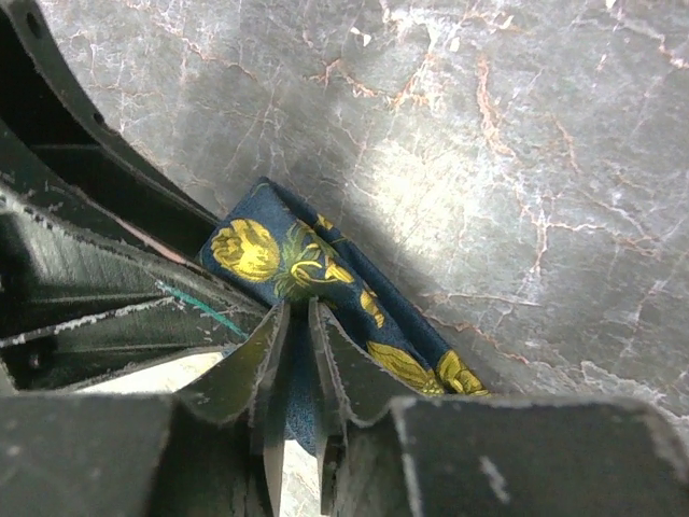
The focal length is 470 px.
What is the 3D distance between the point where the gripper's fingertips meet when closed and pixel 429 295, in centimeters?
4.5

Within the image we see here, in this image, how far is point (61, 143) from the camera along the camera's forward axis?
13.6cm

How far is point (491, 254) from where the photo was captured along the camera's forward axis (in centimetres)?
15.1

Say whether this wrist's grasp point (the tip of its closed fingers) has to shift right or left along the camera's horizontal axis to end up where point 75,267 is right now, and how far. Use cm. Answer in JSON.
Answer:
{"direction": "left", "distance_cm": 6.0}

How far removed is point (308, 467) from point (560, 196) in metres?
0.138

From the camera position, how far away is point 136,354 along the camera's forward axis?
14.4 cm

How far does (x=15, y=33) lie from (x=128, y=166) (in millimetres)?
45

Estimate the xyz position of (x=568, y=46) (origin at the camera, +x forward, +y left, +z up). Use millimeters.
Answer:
(138, -63, 60)

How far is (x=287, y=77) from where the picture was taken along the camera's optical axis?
0.589ft

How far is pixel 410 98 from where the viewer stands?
15.9cm

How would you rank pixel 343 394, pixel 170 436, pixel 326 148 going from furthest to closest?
pixel 326 148 → pixel 343 394 → pixel 170 436

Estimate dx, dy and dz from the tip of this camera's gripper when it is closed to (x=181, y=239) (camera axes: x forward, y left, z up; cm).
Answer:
(1.1, 4.3, 2.4)

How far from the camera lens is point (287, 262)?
0.467 feet

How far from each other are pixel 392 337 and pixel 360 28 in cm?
10.8

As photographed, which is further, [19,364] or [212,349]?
[212,349]

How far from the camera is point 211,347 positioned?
5.93 inches

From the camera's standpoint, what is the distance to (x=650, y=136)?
0.430 feet

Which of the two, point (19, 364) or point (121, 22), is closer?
point (19, 364)

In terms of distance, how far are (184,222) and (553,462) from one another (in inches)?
5.70

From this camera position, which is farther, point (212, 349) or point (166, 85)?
point (166, 85)

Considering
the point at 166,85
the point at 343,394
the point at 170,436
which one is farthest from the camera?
the point at 166,85

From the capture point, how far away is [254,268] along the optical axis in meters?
0.143

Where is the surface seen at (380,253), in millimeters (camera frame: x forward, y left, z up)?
(168, -12, 2)

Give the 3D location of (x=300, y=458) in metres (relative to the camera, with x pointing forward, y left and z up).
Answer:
(0.190, 0.018, -0.082)

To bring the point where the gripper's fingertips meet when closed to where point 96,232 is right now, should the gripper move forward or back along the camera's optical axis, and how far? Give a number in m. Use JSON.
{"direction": "back", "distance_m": 0.034}

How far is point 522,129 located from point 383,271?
6.3 centimetres
